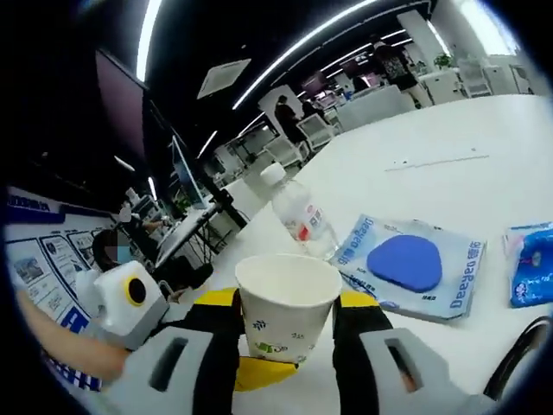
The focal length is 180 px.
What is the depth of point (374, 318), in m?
0.067
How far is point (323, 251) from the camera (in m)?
0.269
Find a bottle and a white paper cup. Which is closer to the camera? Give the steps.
Bottle: pixel (304, 220), depth ~ 24.6 cm
White paper cup: pixel (287, 323), depth ~ 8.1 cm
Compare the depths: 8.1 < 24.6
Closer to the camera: white paper cup
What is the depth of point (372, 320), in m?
0.066
